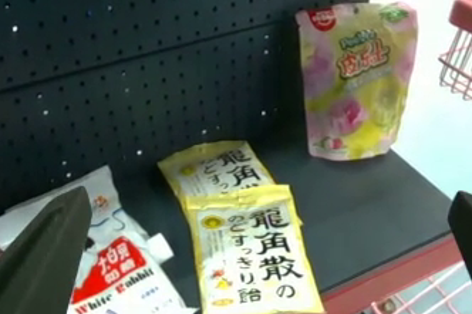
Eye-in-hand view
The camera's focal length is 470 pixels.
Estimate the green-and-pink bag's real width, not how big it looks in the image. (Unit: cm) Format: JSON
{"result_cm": 14.9}

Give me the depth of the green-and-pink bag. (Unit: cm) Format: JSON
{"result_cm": 61.3}

